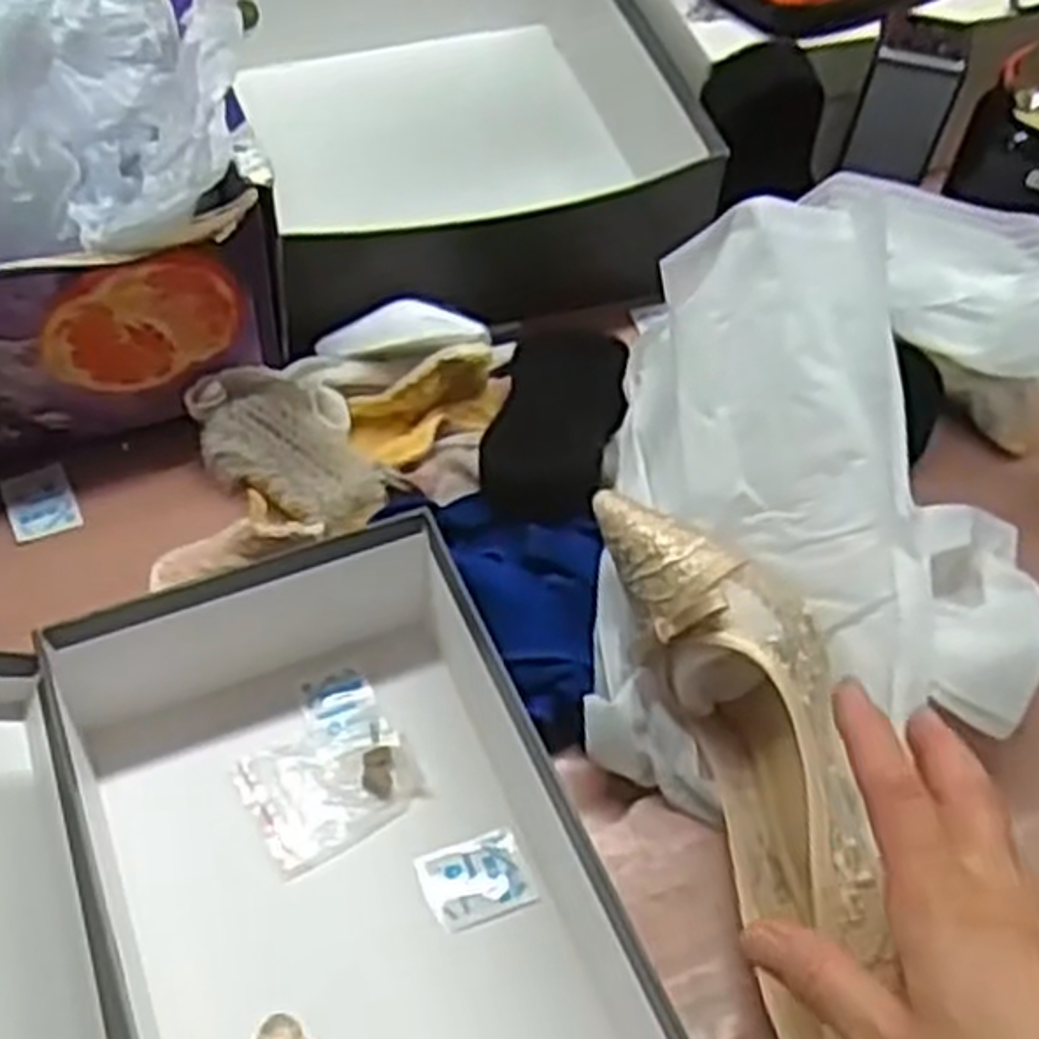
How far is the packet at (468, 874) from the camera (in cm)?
54.0
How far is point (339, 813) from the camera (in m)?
0.561
